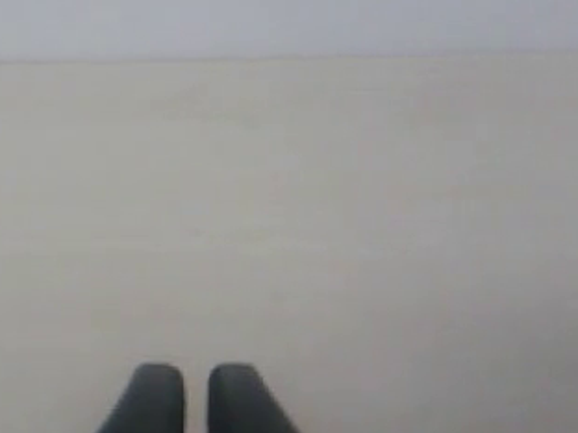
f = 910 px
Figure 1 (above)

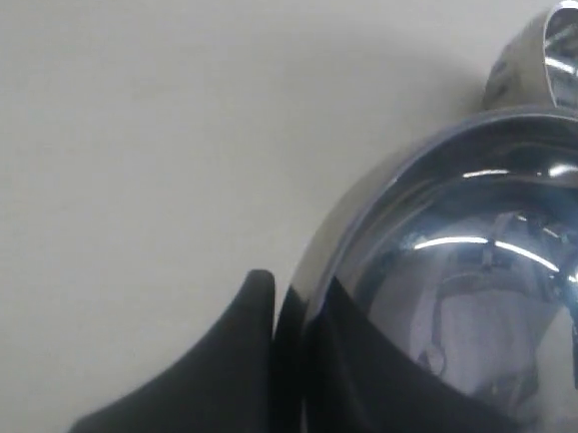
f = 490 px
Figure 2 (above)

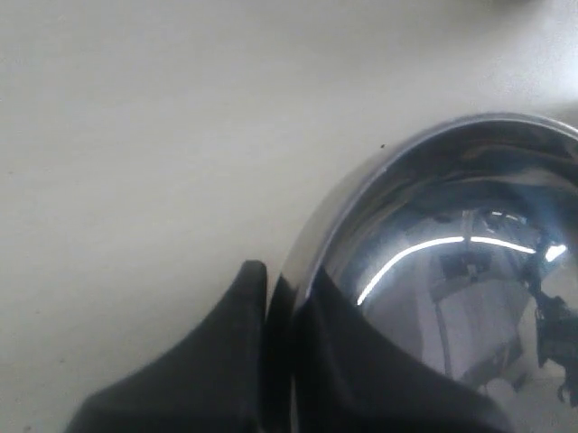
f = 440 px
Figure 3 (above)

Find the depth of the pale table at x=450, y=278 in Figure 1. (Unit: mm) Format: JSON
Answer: {"estimate_mm": 456}
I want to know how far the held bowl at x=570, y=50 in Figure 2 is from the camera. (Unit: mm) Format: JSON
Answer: {"estimate_mm": 327}
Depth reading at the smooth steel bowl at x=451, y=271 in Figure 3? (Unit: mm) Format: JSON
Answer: {"estimate_mm": 186}
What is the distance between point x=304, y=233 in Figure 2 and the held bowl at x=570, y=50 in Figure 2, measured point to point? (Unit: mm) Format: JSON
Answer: {"estimate_mm": 234}
